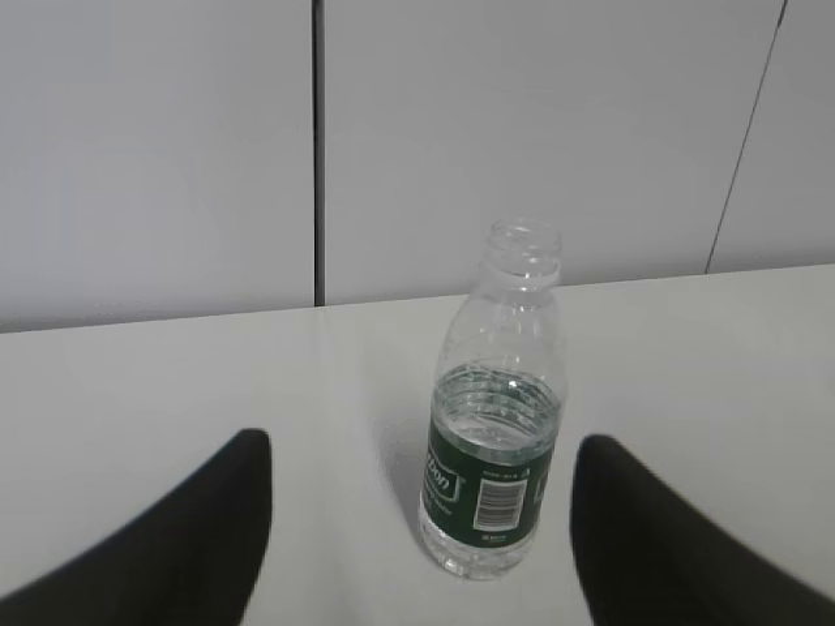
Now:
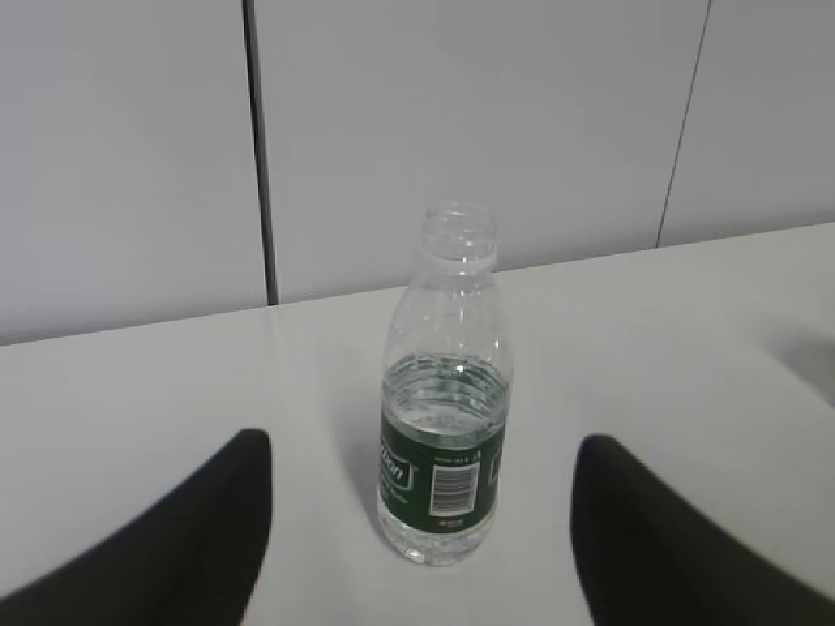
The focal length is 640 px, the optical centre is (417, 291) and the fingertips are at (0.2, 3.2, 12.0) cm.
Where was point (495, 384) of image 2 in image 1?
[545, 402]
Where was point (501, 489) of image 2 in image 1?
[542, 508]
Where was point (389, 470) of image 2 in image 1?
[435, 479]
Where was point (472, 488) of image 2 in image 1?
[518, 505]
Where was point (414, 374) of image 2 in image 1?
[464, 385]
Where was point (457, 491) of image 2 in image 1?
[502, 506]
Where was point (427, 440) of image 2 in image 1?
[476, 452]
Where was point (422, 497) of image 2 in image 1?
[466, 509]
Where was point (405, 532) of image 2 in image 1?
[444, 542]
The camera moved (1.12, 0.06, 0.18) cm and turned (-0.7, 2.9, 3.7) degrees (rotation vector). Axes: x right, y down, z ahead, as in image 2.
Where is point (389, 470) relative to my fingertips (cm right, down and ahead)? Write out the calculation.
Same point in image 1: (435, 479)
Lens distortion: small
Without the rotation = (435, 479) rotated by (0.7, -2.9, -3.7) degrees = (414, 470)
Disparity in x = 414 - 389 = 25 px
Pixels from centre = 414 - 417 = -3 px
Depth = (focal length * move right - pixels from centre * move ahead) / disparity = (640 * 1.12 - (-3) * 0.18) / 25 = (716.8 - (-0.54)) / 25 = 717.34 / 25 = 28.7 cm
Right of the camera = (x - centre x) * depth / focal length = (389 - 417) * 28.7 / 640 = -1.3 cm
Down from the camera = (y - centre y) * depth / focal length = (470 - 291) * 28.7 / 640 = 8.0 cm
Offset = (right, down, depth) - fingertips = (-1.3, 8.0, 28.7) - (0.2, 3.2, 12.0) = (-1.5, 4.8, 16.7) cm
Between the fingers? no
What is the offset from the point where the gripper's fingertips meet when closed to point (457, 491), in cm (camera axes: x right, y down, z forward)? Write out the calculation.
Same point in image 1: (502, 506)
Lens distortion: small
Without the rotation = (502, 506) rotated by (0.7, -2.9, -3.7) degrees = (482, 491)
Disparity in x = 482 - 457 = 25 px
Pixels from centre = 482 - 417 = 65 px
Depth = (focal length * move right - pixels from centre * move ahead) / disparity = (640 * 1.12 - 65 * 0.18) / 25 = (716.8 - 11.7) / 25 = 705.1 / 25 = 28.2 cm
Right of the camera = (x - centre x) * depth / focal length = (457 - 417) * 28.2 / 640 = 1.8 cm
Down from the camera = (y - centre y) * depth / focal length = (491 - 291) * 28.2 / 640 = 8.8 cm
Offset = (right, down, depth) - fingertips = (1.8, 8.8, 28.2) - (0.2, 3.2, 12.0) = (1.6, 5.6, 16.2) cm
Between the fingers? no
